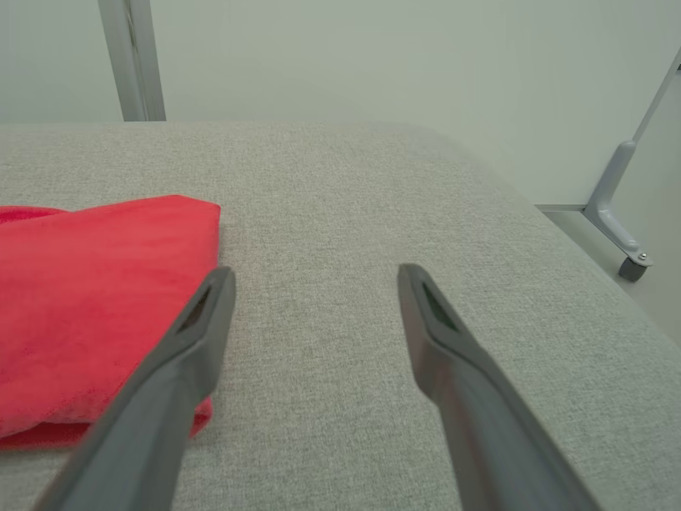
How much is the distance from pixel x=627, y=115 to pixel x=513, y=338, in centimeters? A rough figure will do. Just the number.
86
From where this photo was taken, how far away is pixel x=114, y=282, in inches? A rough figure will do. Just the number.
7
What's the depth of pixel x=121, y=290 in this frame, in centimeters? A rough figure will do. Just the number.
18
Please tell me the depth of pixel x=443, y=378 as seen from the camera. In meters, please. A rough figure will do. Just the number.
0.08
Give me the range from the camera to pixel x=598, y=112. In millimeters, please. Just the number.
855
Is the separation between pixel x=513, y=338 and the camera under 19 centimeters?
no
